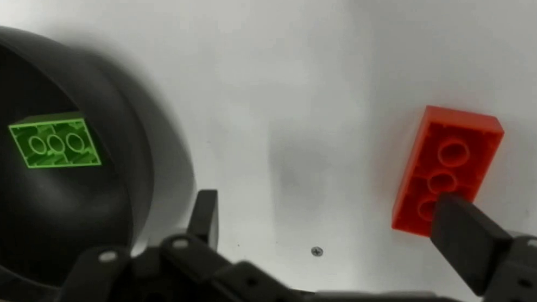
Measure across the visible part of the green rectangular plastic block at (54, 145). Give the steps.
True span ≈ 3.6 cm
Edges: (51, 114), (57, 167)
Span in pixels = √((57 − 51)² + (167 − 114)²) = 53 px
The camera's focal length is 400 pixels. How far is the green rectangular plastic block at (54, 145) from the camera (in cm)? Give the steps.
Depth = focal length × true span ÷ span in pixels = 400 × 3.6 ÷ 53 = 27.2 cm
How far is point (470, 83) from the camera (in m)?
0.189
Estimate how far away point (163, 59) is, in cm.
23.7
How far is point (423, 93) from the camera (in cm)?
19.8
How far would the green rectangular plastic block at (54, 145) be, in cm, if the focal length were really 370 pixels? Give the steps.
Depth = focal length × true span ÷ span in pixels = 370 × 3.6 ÷ 53 = 25.1 cm
